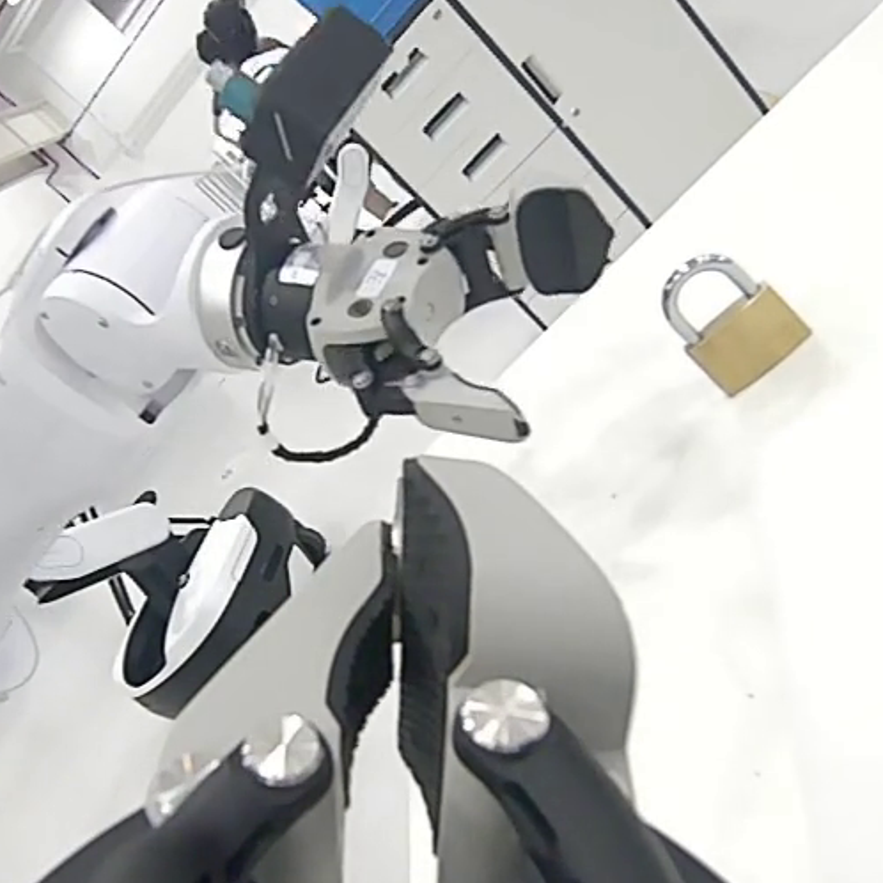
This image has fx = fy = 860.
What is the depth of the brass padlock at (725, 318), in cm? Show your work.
True size ≈ 4.2 cm
Edges: (688, 352), (763, 286)
Apparent size = √((763 - 688)² + (352 - 286)²) = 100 px
Distance = focal length · true size / apparent size = 860 · 4.2 / 100 = 36.1 cm
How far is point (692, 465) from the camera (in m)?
0.373
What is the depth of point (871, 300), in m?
0.342
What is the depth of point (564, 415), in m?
0.509
